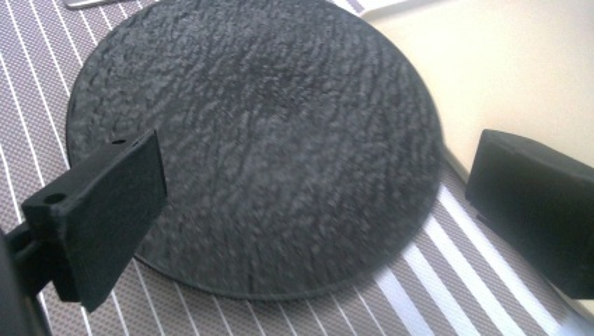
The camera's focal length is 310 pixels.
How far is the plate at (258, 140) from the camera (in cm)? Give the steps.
Real size ≈ 19.7 cm
Edge pixels: (67, 149), (440, 149)
Apparent size = 440 − 67 = 373 px
Distance from the camera = focal length × real size / apparent size = 310 × 19.7 / 373 = 16.4 cm
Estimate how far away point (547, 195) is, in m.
0.067
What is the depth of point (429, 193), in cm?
16.7
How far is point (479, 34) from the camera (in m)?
0.271
